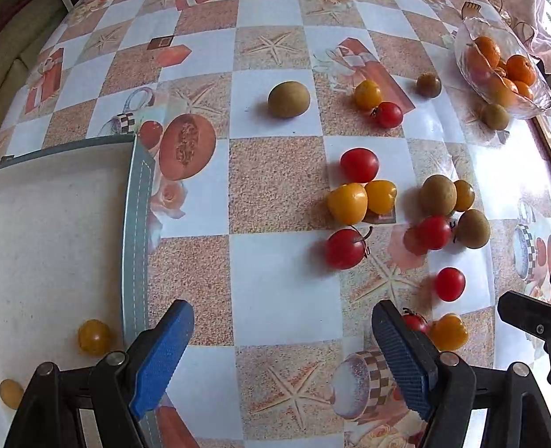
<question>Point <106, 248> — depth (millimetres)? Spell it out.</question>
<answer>one hundred fifty-five millimetres</answer>
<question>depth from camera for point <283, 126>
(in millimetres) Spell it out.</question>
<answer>one hundred eighty-one millimetres</answer>
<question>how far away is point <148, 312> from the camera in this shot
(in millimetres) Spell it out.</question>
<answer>one hundred fifty-one millimetres</answer>
